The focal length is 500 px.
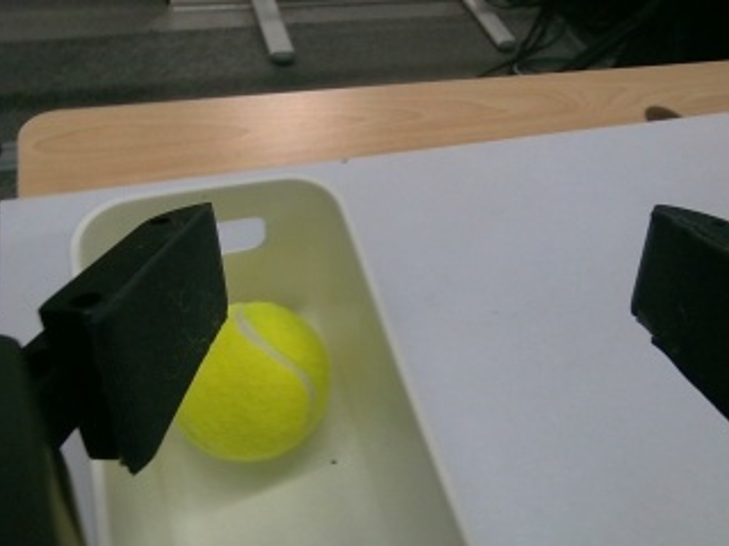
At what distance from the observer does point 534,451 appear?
0.822 ft

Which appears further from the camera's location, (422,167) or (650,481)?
(422,167)

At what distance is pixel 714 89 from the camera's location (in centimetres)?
52.6

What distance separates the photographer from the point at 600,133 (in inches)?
16.34

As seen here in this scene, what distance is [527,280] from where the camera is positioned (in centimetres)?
31.3

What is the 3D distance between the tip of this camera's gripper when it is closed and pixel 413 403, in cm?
7.2

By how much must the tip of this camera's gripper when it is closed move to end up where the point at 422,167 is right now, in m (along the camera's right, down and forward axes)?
(0.031, -0.073, 0.252)

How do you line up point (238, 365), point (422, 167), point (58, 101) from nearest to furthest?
point (238, 365) → point (422, 167) → point (58, 101)

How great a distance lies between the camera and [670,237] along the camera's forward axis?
0.277ft

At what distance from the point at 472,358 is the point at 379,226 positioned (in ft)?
0.342

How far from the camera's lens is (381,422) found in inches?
7.75

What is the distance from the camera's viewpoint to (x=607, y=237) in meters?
0.345

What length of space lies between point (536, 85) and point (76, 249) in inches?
17.33

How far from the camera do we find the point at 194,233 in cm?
8.9

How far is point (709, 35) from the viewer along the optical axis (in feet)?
4.215

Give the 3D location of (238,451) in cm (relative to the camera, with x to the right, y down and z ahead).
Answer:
(-5.0, 7.1, 20.1)

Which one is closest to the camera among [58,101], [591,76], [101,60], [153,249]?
[153,249]

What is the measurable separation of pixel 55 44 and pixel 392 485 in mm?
1653

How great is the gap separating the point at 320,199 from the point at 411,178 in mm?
156

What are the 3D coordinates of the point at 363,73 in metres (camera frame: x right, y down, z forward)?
(-0.001, -0.620, 1.540)

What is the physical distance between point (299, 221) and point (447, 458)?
0.136 m

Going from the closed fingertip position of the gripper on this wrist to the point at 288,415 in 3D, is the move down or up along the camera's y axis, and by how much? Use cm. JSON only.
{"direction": "down", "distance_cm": 6.0}

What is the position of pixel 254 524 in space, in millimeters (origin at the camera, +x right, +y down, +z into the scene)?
(-48, 109, 217)

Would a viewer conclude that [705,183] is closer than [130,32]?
Yes

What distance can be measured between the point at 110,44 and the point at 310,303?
5.030 ft

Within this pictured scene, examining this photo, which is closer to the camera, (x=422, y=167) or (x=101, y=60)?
(x=422, y=167)

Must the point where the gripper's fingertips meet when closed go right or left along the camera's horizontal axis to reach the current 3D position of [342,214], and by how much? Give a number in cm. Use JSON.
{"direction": "left", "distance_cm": 2.0}
